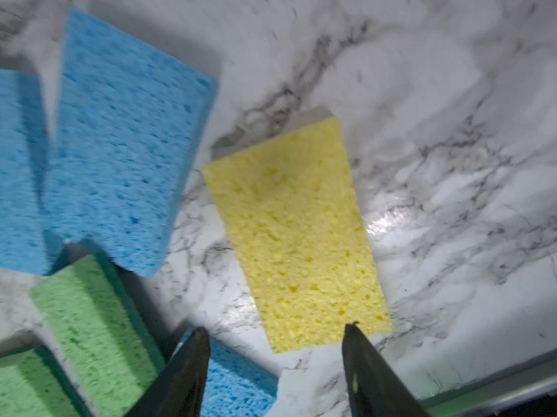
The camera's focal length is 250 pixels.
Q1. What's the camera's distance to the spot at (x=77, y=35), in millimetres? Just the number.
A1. 125

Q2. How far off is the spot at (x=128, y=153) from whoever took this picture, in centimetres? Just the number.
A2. 13.9

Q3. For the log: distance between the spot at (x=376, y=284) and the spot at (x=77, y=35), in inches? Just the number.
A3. 8.0

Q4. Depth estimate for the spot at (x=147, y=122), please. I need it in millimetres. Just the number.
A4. 133

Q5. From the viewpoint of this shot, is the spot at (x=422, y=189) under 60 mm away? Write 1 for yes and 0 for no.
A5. 0

